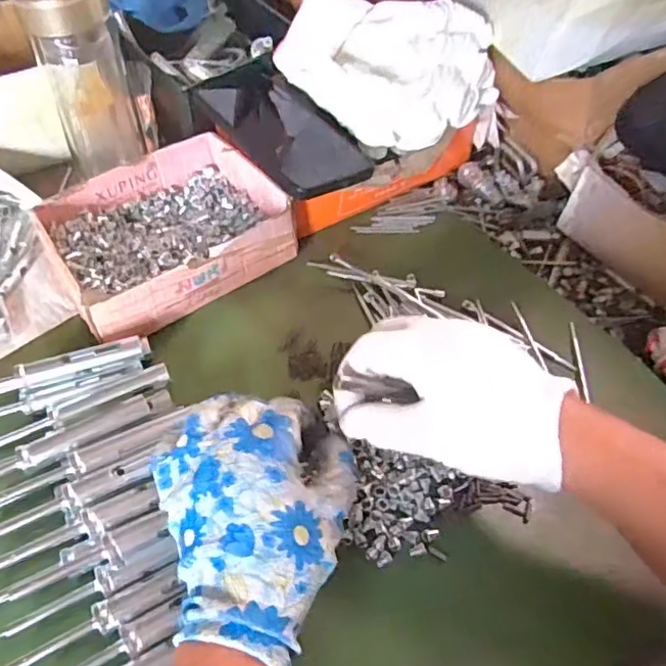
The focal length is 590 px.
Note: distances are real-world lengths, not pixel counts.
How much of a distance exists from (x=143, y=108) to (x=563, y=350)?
1.367ft

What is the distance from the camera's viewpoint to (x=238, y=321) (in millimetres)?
455

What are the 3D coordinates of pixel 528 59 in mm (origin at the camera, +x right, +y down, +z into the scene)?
(135, -192, 465)

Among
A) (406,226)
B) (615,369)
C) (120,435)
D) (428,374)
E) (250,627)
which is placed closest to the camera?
(250,627)

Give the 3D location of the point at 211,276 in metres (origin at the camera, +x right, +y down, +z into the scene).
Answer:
(-0.092, -0.041, 0.439)

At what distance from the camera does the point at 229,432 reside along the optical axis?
29.8 cm

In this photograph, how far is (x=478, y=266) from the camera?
491 millimetres

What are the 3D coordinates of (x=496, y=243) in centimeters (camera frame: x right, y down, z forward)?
(12.8, -6.9, 51.0)

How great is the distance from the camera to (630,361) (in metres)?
0.443

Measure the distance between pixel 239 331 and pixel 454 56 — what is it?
252 millimetres

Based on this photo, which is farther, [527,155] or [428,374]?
[527,155]

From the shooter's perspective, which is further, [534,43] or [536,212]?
[536,212]

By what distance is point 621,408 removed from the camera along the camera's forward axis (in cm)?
41.9

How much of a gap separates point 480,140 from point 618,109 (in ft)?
0.344

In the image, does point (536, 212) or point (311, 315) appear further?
point (536, 212)

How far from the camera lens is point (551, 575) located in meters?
0.349

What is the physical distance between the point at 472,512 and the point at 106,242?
1.120 feet

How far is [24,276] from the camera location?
0.473 m

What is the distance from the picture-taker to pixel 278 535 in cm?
26.5

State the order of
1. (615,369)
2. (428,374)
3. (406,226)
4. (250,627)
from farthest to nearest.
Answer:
(406,226), (615,369), (428,374), (250,627)

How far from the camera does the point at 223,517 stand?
271 millimetres

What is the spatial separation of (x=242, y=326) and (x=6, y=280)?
20.6 cm

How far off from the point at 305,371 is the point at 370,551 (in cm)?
13.6
